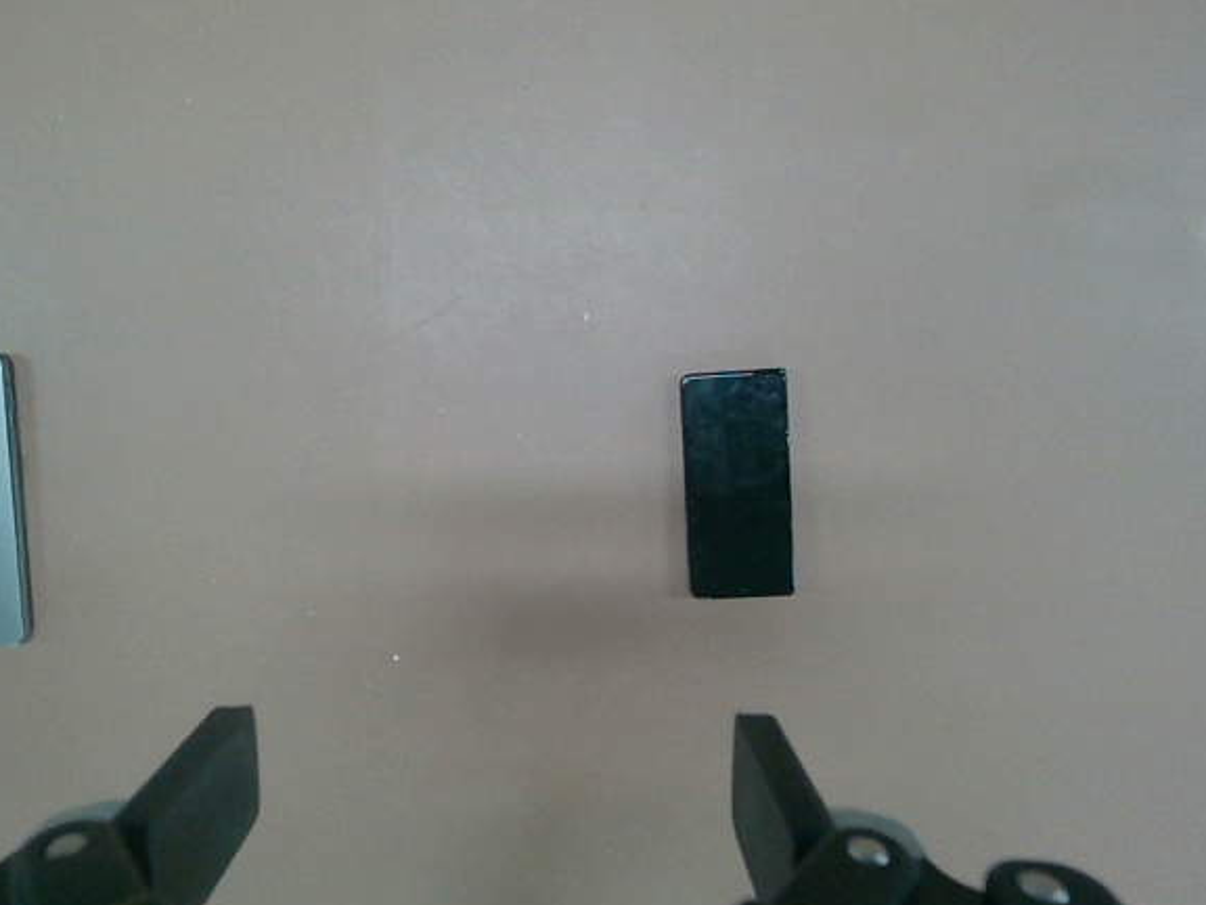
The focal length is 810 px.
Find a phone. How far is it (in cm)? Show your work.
Pixel: (733, 411)
Edge pixels: (732, 370), (742, 596)
Apparent size = √((742 − 732)² + (596 − 370)²) = 226 px
True size ≈ 15.7 cm
Depth = focal length × true size / apparent size = 810 × 15.7 / 226 = 56.3 cm
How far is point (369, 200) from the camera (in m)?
0.550
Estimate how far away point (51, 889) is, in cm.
9.8
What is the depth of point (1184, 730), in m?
0.570
